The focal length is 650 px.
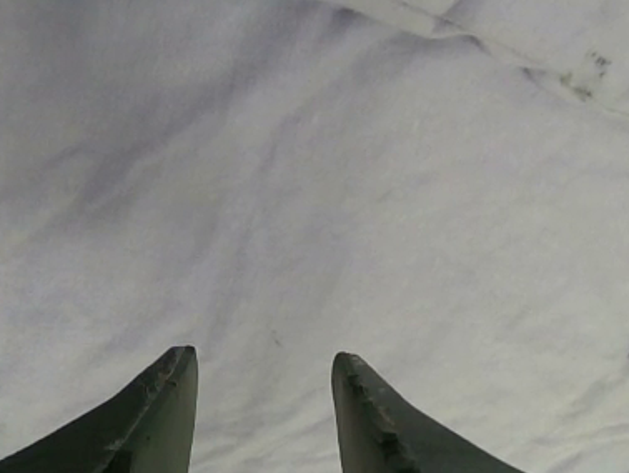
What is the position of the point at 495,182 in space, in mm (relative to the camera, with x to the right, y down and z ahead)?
(63, -19, 234)

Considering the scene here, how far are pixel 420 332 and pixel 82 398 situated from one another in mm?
125

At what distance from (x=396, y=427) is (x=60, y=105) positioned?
11.9cm

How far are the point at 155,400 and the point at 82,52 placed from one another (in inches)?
3.82

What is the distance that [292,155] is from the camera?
196 millimetres

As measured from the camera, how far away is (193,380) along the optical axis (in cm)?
13.5

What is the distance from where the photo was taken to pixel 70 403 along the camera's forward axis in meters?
0.198

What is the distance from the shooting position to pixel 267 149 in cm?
19.2

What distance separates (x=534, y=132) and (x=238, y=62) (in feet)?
0.366

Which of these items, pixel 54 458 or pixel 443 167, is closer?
pixel 54 458

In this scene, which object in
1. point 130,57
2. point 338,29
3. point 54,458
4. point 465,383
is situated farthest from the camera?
point 465,383

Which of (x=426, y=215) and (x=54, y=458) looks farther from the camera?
(x=426, y=215)

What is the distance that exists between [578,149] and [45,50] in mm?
184

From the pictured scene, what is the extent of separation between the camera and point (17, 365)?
185mm

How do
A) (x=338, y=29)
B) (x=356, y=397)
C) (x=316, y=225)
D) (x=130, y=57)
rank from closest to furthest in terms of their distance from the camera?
(x=356, y=397) → (x=130, y=57) → (x=338, y=29) → (x=316, y=225)

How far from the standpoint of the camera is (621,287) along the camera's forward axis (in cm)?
29.0

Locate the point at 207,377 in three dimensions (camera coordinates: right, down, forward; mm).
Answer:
(-36, 48, 216)

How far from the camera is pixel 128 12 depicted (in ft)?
0.528

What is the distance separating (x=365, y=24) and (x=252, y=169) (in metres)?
0.052

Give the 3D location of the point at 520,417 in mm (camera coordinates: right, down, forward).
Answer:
(94, 83, 299)

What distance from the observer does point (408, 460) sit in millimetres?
81

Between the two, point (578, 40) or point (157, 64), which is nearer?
point (157, 64)

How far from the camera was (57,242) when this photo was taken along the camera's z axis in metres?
0.176
